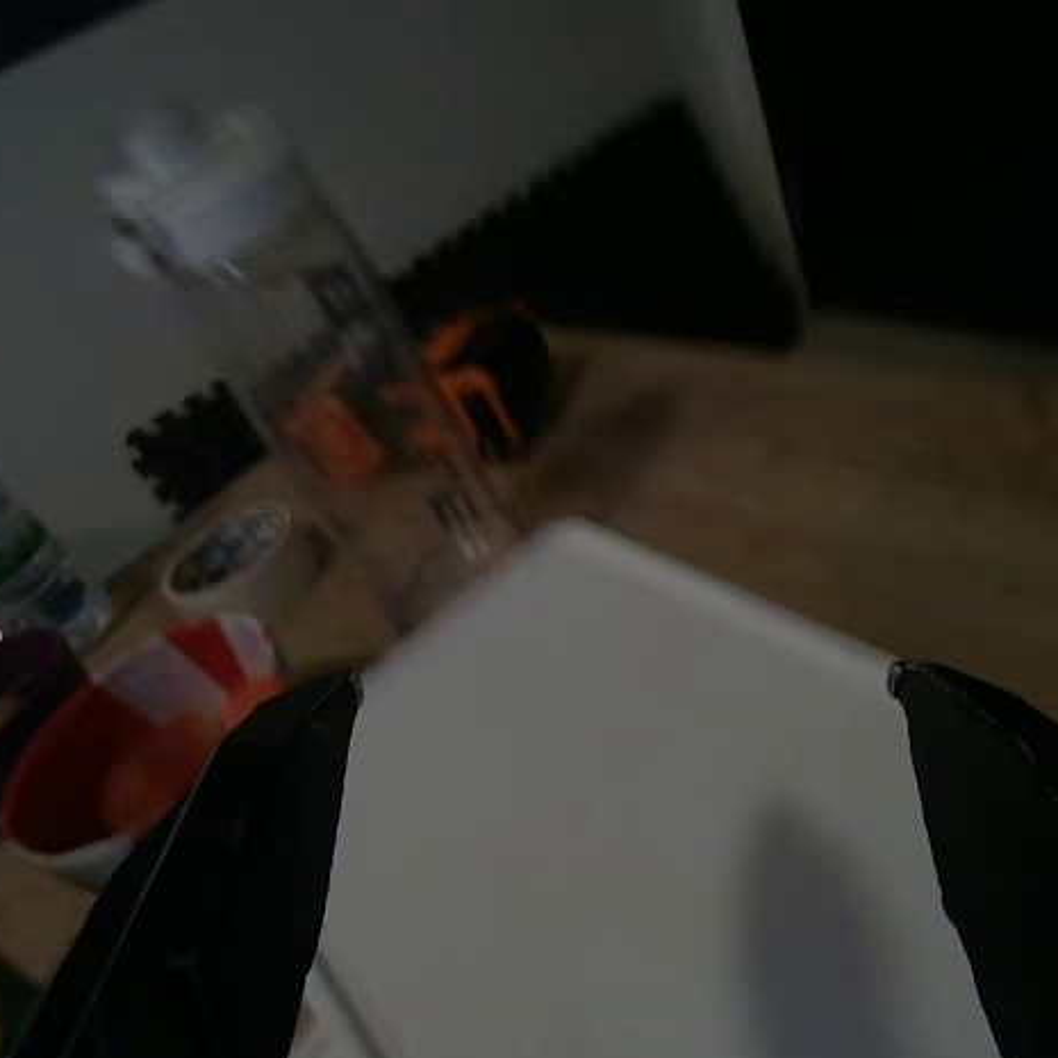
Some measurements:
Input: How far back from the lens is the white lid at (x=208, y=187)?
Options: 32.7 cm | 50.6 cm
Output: 32.7 cm
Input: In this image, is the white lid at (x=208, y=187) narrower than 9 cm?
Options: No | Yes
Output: Yes
